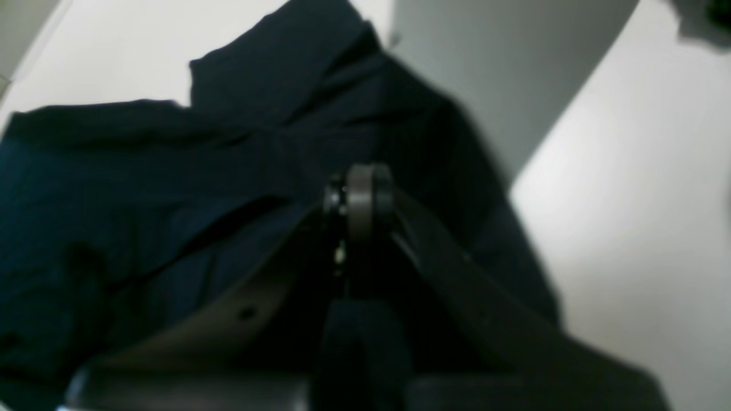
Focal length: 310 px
The camera sees the spot at column 493, row 181 at a depth of 20.5 cm.
Of the spot at column 382, row 147 and the spot at column 641, row 321, nearest the camera position is the spot at column 641, row 321.
In this image, the depth of the spot at column 176, row 141 is roughly 30.7 cm.
Of the spot at column 676, row 285 and the spot at column 283, row 69, the one farther from the camera is the spot at column 283, row 69.
The range from the camera to the spot at column 537, row 64 is 22.1 cm.
The spot at column 493, row 181 and the spot at column 382, row 147 sit about 8.3 cm from each other.
